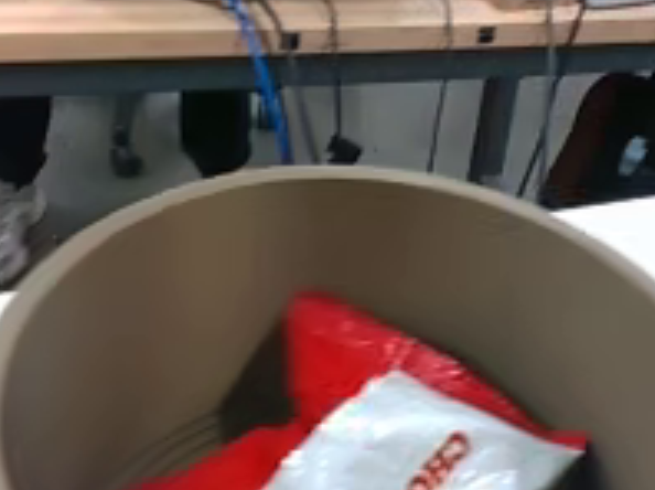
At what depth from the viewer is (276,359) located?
31.4cm

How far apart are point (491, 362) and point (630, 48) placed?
0.955 metres

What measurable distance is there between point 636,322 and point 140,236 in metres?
0.130

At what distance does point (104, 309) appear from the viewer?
258mm

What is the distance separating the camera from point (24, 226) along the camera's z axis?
1900 millimetres

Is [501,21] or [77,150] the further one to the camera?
[77,150]

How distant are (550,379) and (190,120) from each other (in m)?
1.686

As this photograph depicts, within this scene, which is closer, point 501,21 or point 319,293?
point 319,293

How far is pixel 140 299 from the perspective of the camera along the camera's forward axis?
10.62 inches

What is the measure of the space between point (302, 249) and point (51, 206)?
1.809 metres

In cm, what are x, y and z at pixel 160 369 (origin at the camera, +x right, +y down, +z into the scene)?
(-4.7, 3.5, 28.7)

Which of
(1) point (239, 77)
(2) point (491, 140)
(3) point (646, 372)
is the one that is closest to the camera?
(3) point (646, 372)

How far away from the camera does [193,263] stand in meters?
0.281

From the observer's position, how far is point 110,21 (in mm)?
975

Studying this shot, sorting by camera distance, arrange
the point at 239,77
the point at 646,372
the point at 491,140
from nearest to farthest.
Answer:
the point at 646,372 → the point at 239,77 → the point at 491,140

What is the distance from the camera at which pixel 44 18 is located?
968 millimetres

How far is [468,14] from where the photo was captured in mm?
1085

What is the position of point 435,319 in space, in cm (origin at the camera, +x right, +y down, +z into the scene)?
(3.3, 2.3, 30.7)

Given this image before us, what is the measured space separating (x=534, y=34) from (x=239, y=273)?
0.877 m

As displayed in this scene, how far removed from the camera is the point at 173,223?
0.885 ft

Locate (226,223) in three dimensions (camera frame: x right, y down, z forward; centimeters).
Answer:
(-2.8, -0.6, 28.2)

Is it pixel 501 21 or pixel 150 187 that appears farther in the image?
pixel 150 187
